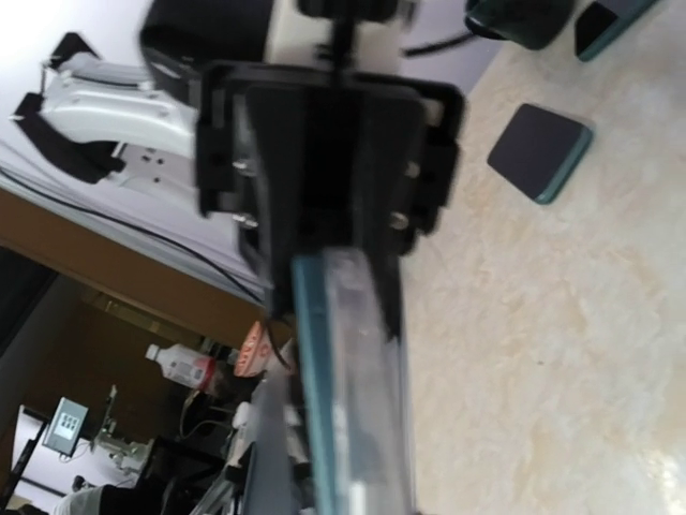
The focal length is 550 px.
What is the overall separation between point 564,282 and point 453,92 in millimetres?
203

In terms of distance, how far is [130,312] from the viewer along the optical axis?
236.50 inches

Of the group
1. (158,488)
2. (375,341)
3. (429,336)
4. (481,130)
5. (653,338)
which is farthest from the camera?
(158,488)

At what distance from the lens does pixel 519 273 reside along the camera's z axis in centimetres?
40.6

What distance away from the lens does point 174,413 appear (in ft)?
16.57

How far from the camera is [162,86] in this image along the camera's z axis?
358mm

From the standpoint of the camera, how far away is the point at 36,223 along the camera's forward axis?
5.556ft

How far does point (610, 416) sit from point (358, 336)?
0.713 feet

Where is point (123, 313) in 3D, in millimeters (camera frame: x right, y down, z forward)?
(-2433, 635, 5961)

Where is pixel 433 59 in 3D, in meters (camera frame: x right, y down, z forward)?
(0.129, -0.267, 0.708)

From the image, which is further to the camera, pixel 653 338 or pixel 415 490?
pixel 415 490

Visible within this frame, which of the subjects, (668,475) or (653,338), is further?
(653,338)

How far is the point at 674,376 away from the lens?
0.773 ft

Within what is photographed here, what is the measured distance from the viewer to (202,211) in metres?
0.21

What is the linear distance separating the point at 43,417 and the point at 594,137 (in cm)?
373.2

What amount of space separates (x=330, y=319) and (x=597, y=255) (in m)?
0.27

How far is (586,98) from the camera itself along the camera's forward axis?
1.363ft

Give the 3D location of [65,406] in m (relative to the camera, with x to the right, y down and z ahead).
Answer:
(-1.754, 0.955, 3.245)

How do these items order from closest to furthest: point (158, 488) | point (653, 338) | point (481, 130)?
point (653, 338) < point (481, 130) < point (158, 488)

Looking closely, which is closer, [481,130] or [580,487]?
[580,487]

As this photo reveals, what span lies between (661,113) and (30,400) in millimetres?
5527

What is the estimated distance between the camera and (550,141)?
42.7 cm

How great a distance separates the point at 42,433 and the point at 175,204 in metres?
3.40
